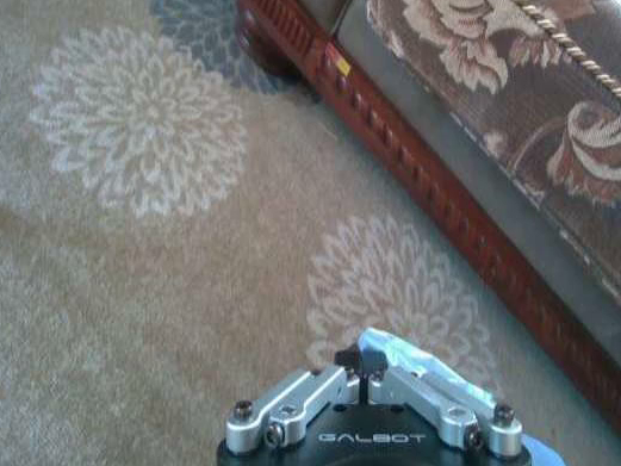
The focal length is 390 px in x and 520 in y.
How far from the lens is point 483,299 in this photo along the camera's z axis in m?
0.867

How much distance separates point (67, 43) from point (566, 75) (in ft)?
2.526

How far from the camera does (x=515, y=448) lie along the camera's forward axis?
0.119 metres

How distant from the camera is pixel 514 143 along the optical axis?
55.9cm

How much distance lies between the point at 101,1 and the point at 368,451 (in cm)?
83.3

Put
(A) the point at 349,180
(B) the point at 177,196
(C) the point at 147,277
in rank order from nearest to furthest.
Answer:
(C) the point at 147,277 → (B) the point at 177,196 → (A) the point at 349,180

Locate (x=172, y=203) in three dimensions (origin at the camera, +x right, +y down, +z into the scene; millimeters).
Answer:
(-214, -35, 623)

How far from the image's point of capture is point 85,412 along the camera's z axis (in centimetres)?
45.4

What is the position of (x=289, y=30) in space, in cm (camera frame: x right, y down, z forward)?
(-4.1, -29.8, 76.6)

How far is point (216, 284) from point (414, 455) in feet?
1.671

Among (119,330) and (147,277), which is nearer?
(119,330)

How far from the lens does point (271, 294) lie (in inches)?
24.76

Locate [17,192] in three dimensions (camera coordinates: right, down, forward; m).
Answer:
(-0.375, -0.039, 0.527)

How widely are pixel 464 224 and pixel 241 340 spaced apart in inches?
17.69

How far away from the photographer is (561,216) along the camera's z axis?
564mm

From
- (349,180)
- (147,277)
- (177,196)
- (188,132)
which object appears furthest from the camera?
(349,180)

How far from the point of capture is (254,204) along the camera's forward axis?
0.695 meters

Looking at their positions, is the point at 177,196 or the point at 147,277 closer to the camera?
the point at 147,277

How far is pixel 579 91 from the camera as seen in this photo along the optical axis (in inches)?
19.83

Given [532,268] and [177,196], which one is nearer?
[177,196]

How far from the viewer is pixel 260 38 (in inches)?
33.31

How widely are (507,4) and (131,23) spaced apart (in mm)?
656

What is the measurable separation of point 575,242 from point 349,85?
440 millimetres
